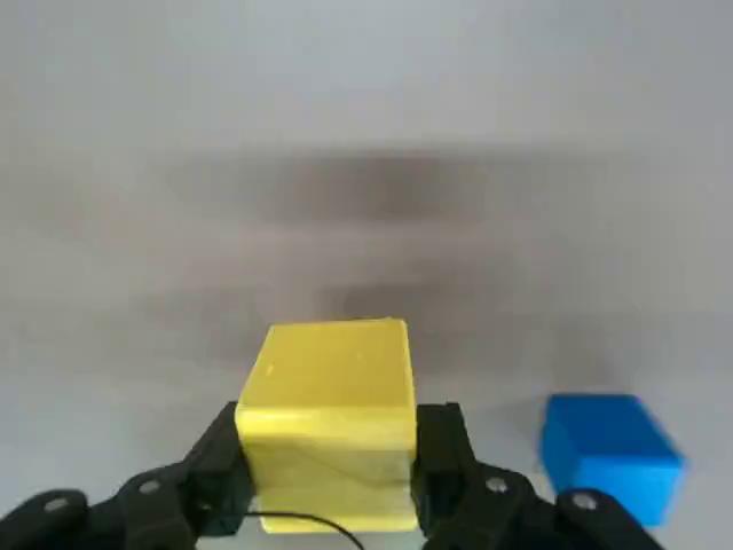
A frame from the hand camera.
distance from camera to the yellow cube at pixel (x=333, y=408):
11.4 centimetres
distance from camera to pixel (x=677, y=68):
18.4 centimetres
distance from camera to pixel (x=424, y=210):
21.2 centimetres
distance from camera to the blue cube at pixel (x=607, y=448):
21.4 centimetres
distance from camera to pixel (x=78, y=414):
27.0 centimetres
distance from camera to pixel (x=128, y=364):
25.4 centimetres
